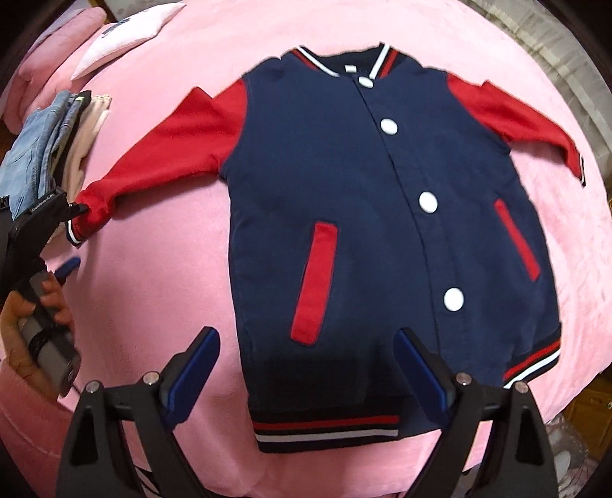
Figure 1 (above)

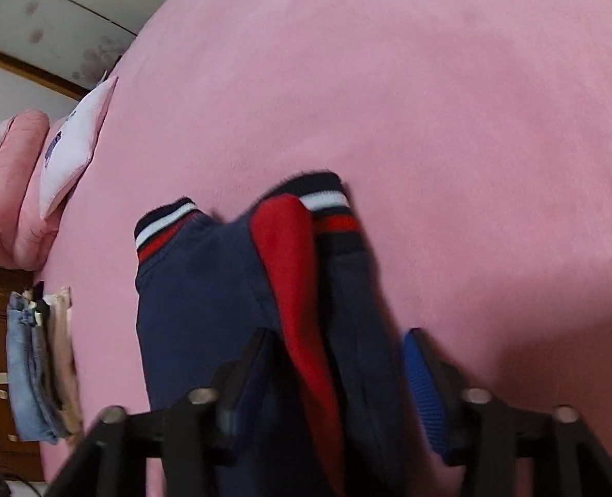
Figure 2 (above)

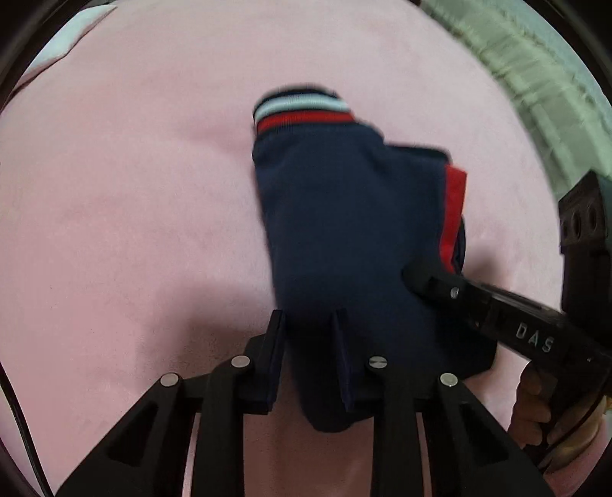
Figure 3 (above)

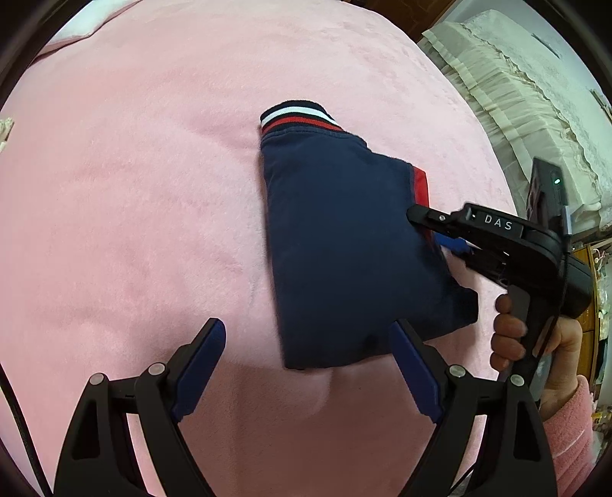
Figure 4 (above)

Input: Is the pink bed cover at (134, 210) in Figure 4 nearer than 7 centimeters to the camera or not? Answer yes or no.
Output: no
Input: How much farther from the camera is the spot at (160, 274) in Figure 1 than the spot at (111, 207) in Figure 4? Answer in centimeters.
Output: 3.6 centimeters
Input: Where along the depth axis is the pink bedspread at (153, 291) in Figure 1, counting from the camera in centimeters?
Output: 18.3 centimeters
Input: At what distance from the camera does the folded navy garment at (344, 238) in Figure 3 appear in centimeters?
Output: 13.2 centimeters
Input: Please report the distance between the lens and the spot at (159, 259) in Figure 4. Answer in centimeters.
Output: 15.5 centimeters
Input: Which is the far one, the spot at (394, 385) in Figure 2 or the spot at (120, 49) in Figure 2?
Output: the spot at (120, 49) in Figure 2
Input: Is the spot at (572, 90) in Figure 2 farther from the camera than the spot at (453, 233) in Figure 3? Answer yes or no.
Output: no
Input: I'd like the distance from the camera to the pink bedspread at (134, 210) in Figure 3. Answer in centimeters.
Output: 13.4 centimeters
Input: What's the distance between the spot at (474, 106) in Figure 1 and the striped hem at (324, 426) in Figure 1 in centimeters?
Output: 36.3 centimeters
